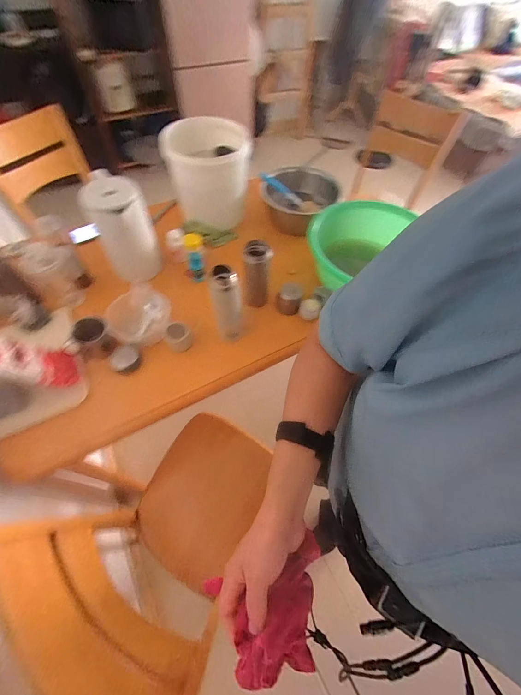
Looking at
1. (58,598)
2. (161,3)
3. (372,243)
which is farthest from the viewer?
(161,3)

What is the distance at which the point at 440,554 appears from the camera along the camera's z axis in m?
0.234

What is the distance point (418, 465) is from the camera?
0.768ft

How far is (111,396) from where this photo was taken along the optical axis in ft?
2.256

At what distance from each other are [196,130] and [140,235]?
1.403ft

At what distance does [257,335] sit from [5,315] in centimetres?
64.5

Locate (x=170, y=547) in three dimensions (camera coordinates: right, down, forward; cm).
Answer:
(-27.7, 61.6, 88.8)

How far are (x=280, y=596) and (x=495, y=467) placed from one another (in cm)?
24.4

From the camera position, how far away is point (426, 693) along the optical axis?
44.9 centimetres

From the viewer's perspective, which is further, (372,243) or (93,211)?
(372,243)

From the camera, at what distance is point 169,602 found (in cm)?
100.7

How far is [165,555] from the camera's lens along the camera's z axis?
876 mm

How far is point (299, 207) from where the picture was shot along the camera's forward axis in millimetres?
1007

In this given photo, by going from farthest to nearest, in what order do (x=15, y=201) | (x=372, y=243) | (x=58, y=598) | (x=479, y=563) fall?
(x=15, y=201) → (x=372, y=243) → (x=58, y=598) → (x=479, y=563)

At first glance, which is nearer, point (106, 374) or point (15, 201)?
point (106, 374)

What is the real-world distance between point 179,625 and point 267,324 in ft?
3.449

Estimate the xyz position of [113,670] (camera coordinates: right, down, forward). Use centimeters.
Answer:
(-21.0, 46.0, 40.9)

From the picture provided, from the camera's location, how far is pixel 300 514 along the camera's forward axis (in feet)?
1.071

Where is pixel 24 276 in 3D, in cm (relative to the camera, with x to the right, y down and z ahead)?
(-59.6, -18.0, 72.5)

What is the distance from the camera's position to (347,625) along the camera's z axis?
3.231ft

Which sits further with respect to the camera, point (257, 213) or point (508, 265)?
point (257, 213)

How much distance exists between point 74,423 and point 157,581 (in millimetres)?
779

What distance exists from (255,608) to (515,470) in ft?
0.866
